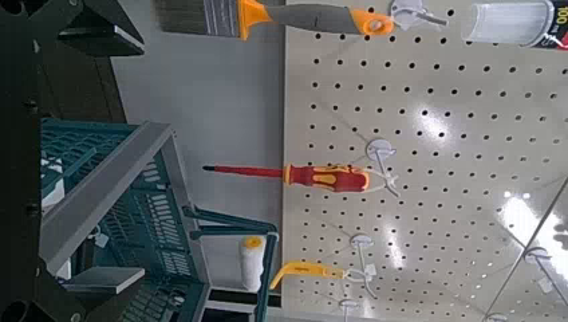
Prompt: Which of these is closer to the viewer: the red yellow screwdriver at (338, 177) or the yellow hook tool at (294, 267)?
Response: It's the red yellow screwdriver.

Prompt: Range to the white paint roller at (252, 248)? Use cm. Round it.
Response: The camera is 42 cm from the white paint roller at (252, 248).

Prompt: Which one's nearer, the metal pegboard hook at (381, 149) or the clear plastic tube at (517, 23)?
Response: The clear plastic tube sits closer.

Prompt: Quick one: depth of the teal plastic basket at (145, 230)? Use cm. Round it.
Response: About 41 cm from the camera.

